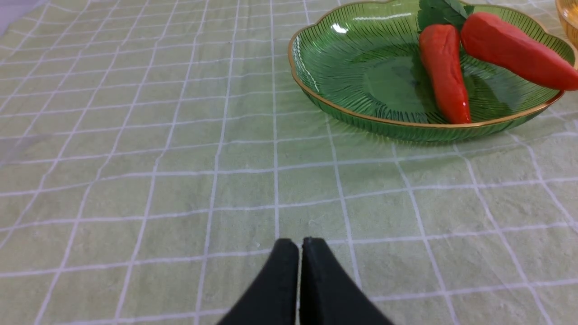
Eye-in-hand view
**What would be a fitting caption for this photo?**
Red, pepper-like items rest in a green dish on a checked surface.

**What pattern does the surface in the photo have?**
A grid of pale lines

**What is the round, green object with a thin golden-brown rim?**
It is a shallow plate or dish.

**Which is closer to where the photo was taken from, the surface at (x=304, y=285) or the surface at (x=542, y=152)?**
The surface at (x=304, y=285)

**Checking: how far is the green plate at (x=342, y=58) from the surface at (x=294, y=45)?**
6.4 cm

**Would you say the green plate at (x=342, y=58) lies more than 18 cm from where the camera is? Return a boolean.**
True

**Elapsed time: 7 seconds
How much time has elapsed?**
7 seconds

